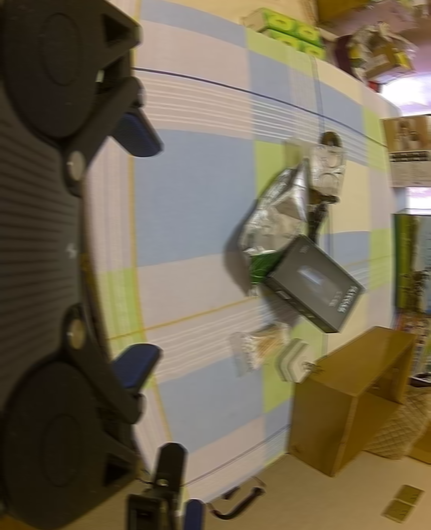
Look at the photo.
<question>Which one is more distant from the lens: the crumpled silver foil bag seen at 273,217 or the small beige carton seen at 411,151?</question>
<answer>The small beige carton.</answer>
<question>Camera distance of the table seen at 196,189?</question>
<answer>Roughly 33.0 centimeters.</answer>
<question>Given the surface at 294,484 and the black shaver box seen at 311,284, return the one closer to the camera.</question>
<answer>The black shaver box seen at 311,284.</answer>
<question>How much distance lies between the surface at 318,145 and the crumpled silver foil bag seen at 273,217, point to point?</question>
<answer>Roughly 15.5 centimeters.</answer>
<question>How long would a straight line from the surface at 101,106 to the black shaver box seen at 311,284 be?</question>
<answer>Roughly 35.0 centimeters.</answer>
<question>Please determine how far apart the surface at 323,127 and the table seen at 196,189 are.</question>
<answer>Roughly 30.1 centimeters.</answer>
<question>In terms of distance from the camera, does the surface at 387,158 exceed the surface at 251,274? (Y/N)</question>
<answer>Y.</answer>
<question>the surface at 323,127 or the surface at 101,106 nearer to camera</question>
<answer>The surface at 101,106.</answer>
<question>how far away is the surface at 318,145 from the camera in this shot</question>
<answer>Roughly 39.9 centimeters.</answer>
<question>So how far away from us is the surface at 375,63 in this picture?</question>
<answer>Roughly 83.3 centimeters.</answer>
